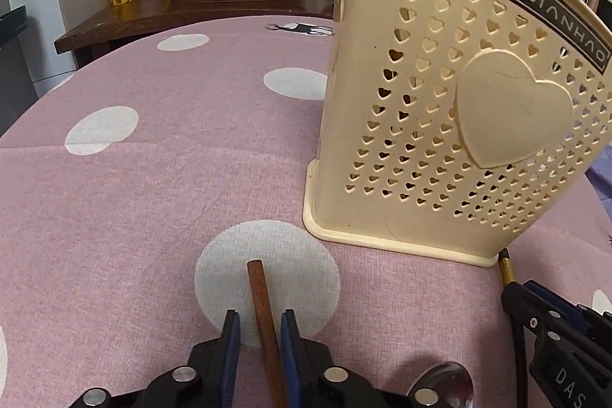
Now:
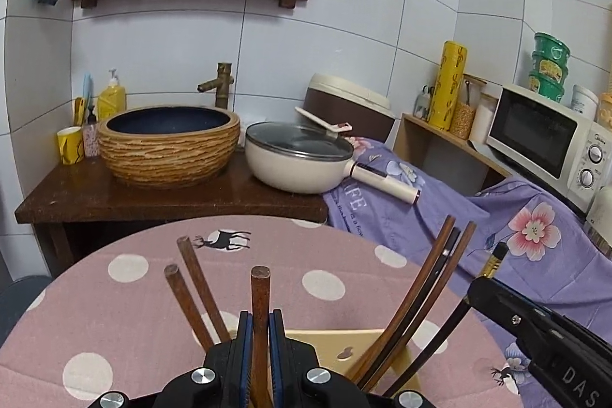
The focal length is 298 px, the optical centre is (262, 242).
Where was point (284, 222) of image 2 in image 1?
hidden
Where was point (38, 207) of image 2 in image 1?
[82, 31]
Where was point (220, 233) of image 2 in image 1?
[299, 25]
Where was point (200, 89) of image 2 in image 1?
out of view
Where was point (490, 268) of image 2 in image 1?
moved
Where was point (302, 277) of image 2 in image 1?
hidden
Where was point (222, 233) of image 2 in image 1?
[301, 24]
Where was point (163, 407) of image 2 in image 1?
on the gripper
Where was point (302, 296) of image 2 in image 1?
hidden
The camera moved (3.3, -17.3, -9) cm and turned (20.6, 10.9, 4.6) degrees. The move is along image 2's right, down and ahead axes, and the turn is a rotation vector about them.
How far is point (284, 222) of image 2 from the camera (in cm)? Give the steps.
Match in image 1: hidden, so can't triangulate
Depth by eye: about 62.2 cm
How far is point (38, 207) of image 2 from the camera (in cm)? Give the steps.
Match in image 1: (82, 31)
Lens distortion: too large to triangulate
Depth by eye: about 56.7 cm
